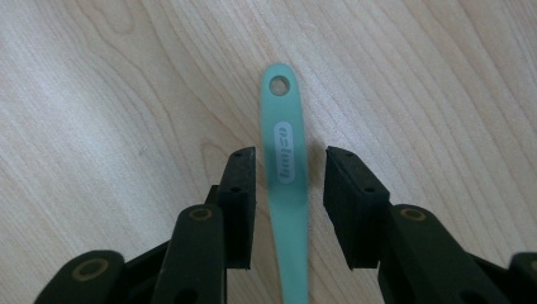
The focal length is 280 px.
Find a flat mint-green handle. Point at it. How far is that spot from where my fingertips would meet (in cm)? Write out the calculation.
Where the fingertips would meet: at (289, 172), depth ~ 11.2 cm
Flat mint-green handle: at (284, 184), depth ~ 11.3 cm
Ahead = object depth - fingertip depth = 11.3 - 11.2 = 0.1 cm
Right of the fingertips ~ -0.2 cm
Down from the fingertips ~ 0.5 cm
Distance = sqrt(ahead**2 + right**2 + down**2) = sqrt(0.1**2 + (-0.2)**2 + 0.5**2) = 0.5 cm
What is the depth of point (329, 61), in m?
0.112
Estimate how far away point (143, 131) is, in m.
0.116
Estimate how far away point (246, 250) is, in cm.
7.7
